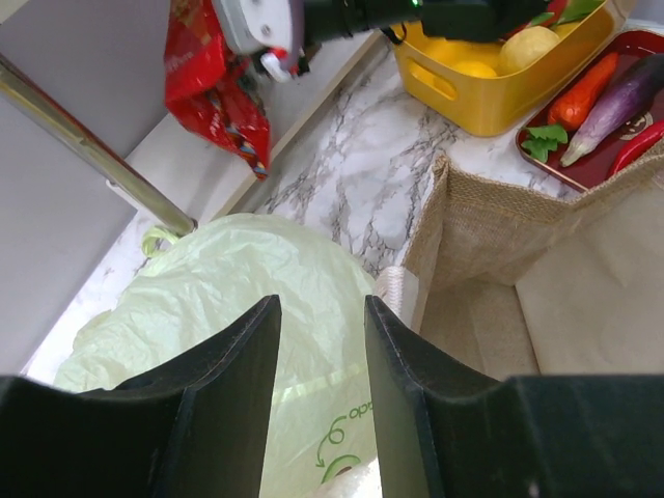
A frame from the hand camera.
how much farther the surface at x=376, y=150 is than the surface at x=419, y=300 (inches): 12.2
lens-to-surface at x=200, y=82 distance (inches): 15.4
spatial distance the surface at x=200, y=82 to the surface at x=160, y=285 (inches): 8.0
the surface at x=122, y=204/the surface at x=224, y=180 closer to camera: surface at x=224, y=180
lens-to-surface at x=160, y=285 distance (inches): 12.6
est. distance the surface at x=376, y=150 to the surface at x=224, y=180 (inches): 8.2
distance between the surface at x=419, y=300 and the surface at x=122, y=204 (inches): 20.8
